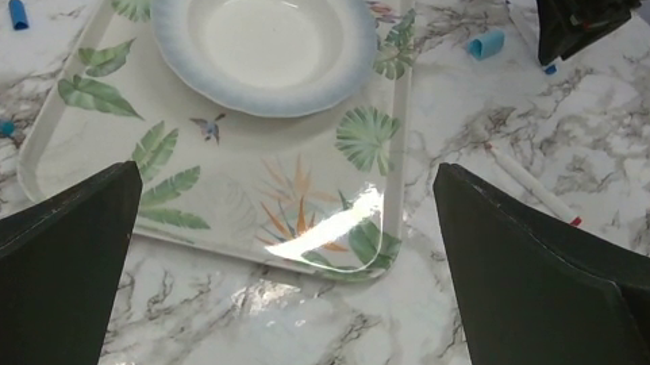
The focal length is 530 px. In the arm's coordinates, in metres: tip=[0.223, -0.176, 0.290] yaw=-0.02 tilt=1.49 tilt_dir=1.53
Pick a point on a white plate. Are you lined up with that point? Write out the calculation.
White plate: at (258, 23)
Spot straight below the gripper: (212, 358)
Error right in the image: about 0.012 m
Error up in the image: about 0.298 m
Image right, in the arm's axes = (cos(yaw), sin(yaw)) = (cos(-0.02), sin(-0.02)) = (1.000, -0.020)
Image up, in the arm's axes = (-sin(yaw), cos(yaw)) = (0.020, 1.000)
Move = error right * image right + error up * image up = 0.012 * (1.000, -0.020) + 0.298 * (0.020, 1.000) = (0.018, 0.298) m
New position = tip + move = (0.223, -0.176) + (0.018, 0.298) = (0.241, 0.122) m
Distance to move = sqrt(0.018^2 + 0.298^2) = 0.299 m
Lined up (within 0.02 m)? 0.299 >= 0.02, so no
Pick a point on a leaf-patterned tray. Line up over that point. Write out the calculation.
Leaf-patterned tray: at (300, 195)
Spot straight below the gripper: (212, 358)
Error right in the image: about 0.060 m
Error up in the image: about 0.128 m
Image right, in the arm's axes = (cos(yaw), sin(yaw)) = (cos(-0.02), sin(-0.02)) = (1.000, -0.020)
Image up, in the arm's axes = (-sin(yaw), cos(yaw)) = (0.020, 1.000)
Move = error right * image right + error up * image up = 0.060 * (1.000, -0.020) + 0.128 * (0.020, 1.000) = (0.063, 0.127) m
New position = tip + move = (0.223, -0.176) + (0.063, 0.127) = (0.286, -0.049) m
Distance to move = sqrt(0.063^2 + 0.127^2) = 0.142 m
Lined up to begin with (within 0.02 m)? 0.142 >= 0.02, so no
